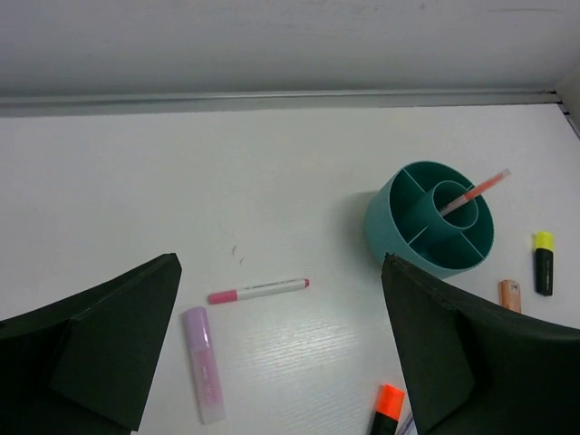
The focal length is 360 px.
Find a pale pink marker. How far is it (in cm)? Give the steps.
Position in the image: (234, 294)
Endpoints: (208, 299), (309, 283)
Size in pixels = sqrt((309 - 208)^2 + (299 - 283)^2) = 102 px
Real size ≈ 12.5 cm
Distance from the camera = focal length * real size / size in pixels = 360 * 12.5 / 102 = 44.1 cm
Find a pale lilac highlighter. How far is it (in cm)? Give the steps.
Position in the image: (208, 389)
Endpoints: (192, 367), (215, 363)
Size in pixels = sqrt((215 - 192)^2 + (367 - 363)^2) = 23 px
Real size ≈ 2.3 cm
Distance from the camera = focal length * real size / size in pixels = 360 * 2.3 / 23 = 36.0 cm
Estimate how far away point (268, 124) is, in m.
0.541
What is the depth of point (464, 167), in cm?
61.3
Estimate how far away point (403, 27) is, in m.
0.563
